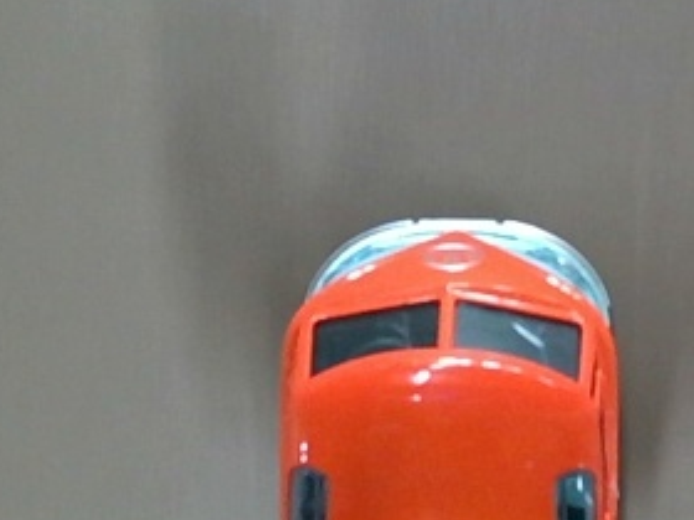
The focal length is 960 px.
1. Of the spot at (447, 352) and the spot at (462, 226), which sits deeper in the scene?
the spot at (462, 226)
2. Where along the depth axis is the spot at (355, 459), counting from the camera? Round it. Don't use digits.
twelve centimetres
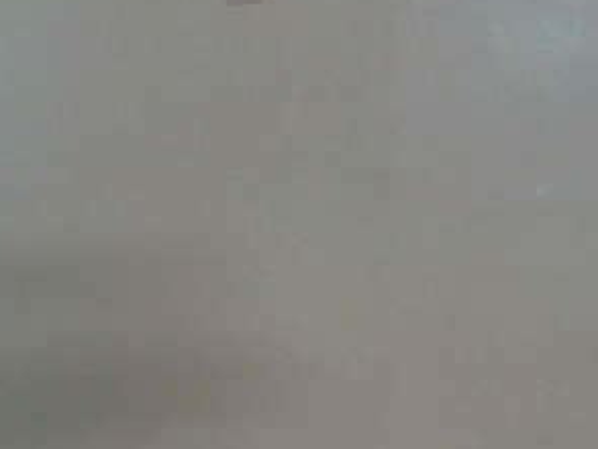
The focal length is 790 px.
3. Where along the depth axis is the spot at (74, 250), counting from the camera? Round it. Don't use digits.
fifty-five centimetres
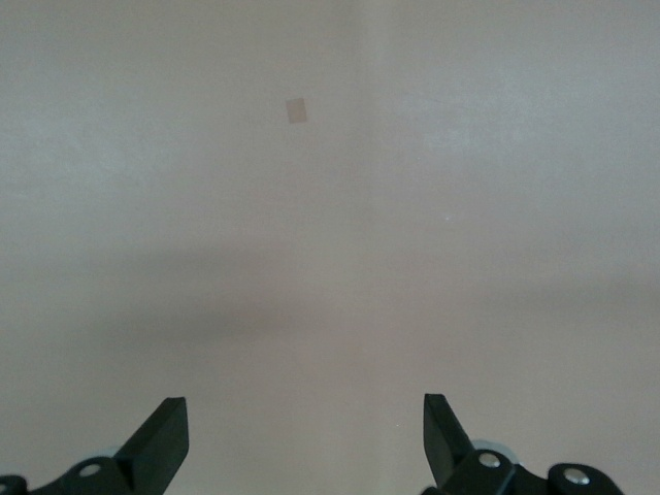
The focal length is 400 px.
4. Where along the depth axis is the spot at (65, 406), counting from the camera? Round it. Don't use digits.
fifty-nine centimetres
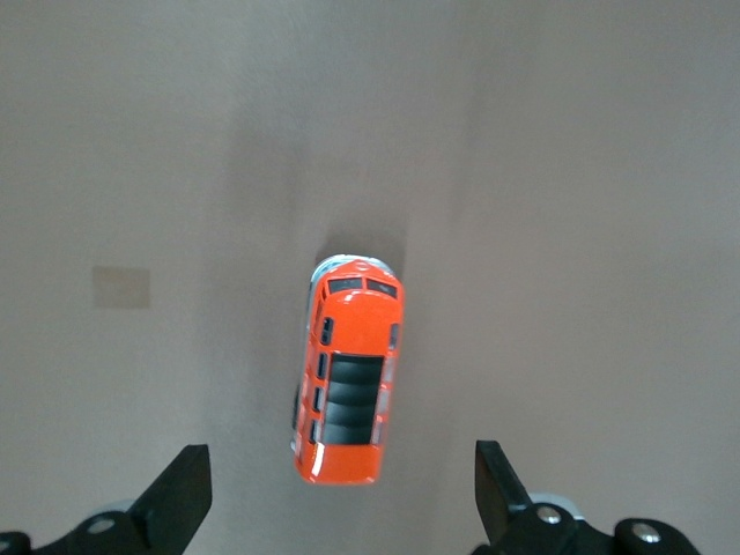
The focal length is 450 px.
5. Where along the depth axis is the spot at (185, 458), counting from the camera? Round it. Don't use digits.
fourteen centimetres
